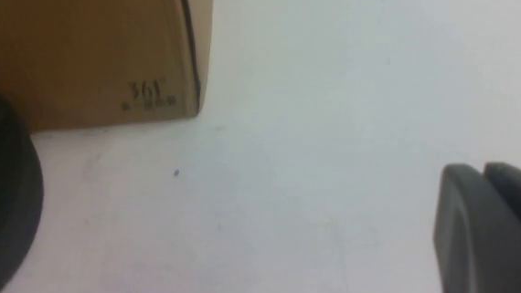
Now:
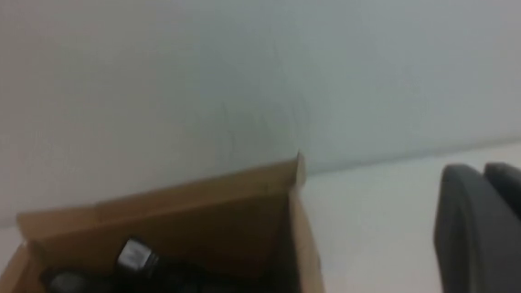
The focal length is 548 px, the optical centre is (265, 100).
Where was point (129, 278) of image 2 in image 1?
out of view
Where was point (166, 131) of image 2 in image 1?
out of view
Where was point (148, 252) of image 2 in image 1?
out of view
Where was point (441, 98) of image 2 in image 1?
out of view
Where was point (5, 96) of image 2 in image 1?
out of view
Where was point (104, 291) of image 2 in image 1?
out of view
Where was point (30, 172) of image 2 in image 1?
out of view
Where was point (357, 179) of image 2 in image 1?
out of view
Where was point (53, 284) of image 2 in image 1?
out of view
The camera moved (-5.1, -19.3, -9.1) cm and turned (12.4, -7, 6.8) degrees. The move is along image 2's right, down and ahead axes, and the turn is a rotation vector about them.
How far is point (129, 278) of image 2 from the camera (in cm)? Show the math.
In image 1: out of view, so can't triangulate
Depth by eye: about 57.1 cm
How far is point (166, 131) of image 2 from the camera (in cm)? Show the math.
In image 1: out of view, so can't triangulate
Depth by eye: about 84.2 cm
